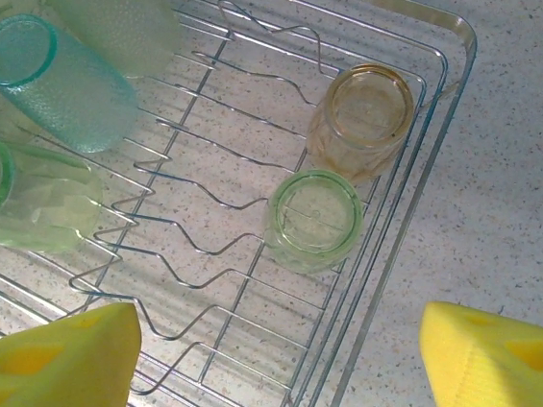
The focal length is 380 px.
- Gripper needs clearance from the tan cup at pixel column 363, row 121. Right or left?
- Left.
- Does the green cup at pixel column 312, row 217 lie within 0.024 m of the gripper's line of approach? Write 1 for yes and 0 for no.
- 0
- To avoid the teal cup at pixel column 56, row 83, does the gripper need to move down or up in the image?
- Down.
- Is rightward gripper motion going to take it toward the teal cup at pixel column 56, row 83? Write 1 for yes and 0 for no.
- 0
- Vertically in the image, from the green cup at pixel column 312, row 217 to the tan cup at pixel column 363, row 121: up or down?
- Up.
